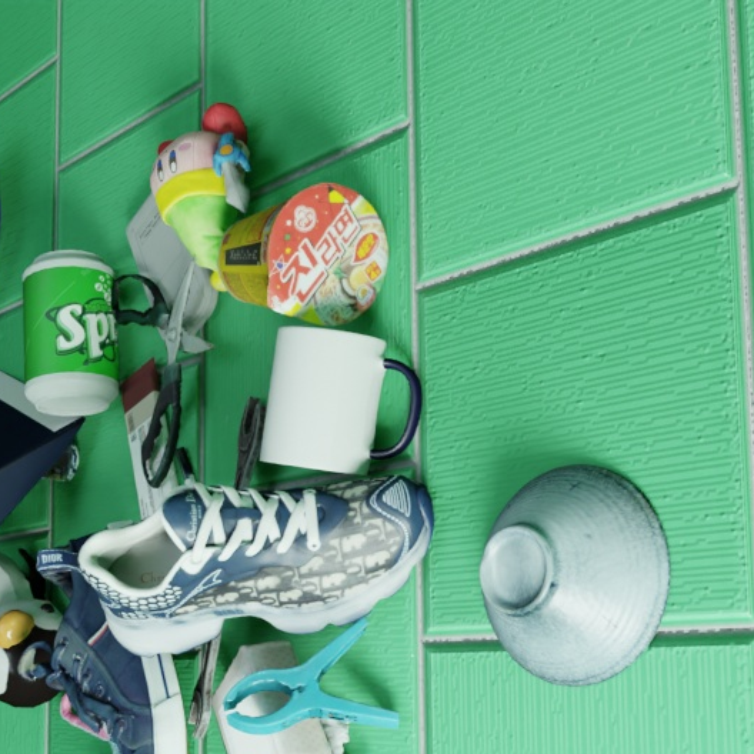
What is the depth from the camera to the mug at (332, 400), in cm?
93.5
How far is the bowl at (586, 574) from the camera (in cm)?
78.8
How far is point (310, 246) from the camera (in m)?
0.931
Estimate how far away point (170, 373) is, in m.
1.138
